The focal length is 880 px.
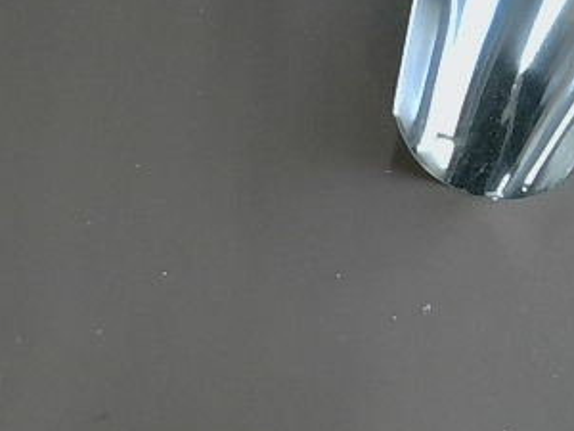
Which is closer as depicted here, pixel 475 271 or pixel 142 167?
pixel 475 271

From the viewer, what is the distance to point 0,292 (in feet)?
1.16

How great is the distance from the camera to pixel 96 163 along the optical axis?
0.35m

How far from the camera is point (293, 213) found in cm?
34.2

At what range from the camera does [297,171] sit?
344mm

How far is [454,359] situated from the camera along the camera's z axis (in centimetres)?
32.7

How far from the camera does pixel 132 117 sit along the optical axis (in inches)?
14.02

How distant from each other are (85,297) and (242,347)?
64mm

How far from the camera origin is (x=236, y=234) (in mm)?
344

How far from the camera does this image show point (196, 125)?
352 mm

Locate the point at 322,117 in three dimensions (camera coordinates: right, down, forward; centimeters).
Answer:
(1.4, -3.8, 34.6)

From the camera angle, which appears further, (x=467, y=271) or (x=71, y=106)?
(x=71, y=106)

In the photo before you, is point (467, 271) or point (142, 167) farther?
point (142, 167)

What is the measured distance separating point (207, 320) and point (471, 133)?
0.12 meters

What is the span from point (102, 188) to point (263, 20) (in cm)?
9.2

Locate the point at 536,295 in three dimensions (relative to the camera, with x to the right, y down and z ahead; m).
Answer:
(0.094, 0.030, 0.326)

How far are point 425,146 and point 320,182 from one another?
44 millimetres

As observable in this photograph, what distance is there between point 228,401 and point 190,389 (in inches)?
0.60

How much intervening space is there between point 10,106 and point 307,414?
169 mm

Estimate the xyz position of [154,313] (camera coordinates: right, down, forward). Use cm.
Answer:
(-5.0, 3.7, 34.4)

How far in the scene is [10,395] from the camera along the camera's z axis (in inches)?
13.67
